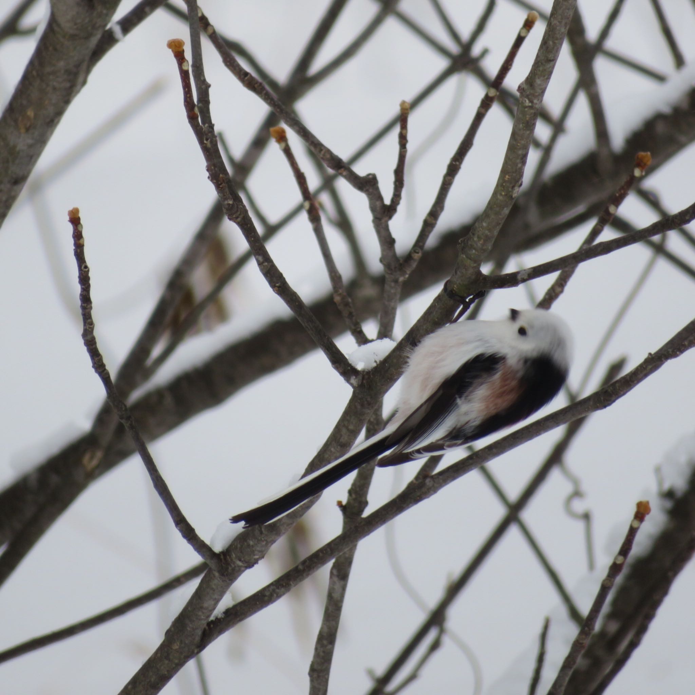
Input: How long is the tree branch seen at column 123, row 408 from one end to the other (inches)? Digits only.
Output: 5.1
